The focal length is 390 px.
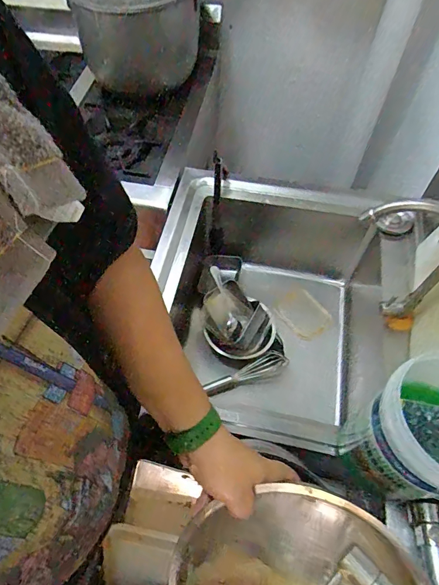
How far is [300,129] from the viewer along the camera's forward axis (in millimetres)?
1502

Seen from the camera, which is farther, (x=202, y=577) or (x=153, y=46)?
(x=153, y=46)

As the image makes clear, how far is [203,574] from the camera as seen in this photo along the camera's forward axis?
1.486ft

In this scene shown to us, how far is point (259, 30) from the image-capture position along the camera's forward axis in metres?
1.249

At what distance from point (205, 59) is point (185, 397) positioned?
3.920 ft

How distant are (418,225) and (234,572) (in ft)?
2.439

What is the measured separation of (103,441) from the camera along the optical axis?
0.313m

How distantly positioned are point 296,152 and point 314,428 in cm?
121.4

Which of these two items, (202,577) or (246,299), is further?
(246,299)

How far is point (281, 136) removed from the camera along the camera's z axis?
61.03 inches

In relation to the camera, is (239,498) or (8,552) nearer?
(8,552)

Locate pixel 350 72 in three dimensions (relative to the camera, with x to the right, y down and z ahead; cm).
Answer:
(39.9, -67.4, 130.8)

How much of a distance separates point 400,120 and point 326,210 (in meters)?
0.636

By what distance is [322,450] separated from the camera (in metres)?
0.625

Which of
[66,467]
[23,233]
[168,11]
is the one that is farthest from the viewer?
[168,11]

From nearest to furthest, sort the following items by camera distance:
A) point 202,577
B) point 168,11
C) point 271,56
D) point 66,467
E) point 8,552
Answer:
point 8,552 < point 66,467 < point 202,577 < point 168,11 < point 271,56

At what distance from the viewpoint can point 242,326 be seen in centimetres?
94.0

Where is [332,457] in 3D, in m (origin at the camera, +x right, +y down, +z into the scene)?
(0.176, 0.270, 0.617)

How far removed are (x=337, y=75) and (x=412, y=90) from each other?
8.98 inches

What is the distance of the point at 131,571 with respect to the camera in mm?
546

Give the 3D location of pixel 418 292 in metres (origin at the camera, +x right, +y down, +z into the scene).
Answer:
(0.339, 0.006, 0.702)

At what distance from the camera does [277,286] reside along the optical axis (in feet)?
3.547

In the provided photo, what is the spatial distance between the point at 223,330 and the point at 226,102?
0.978 m
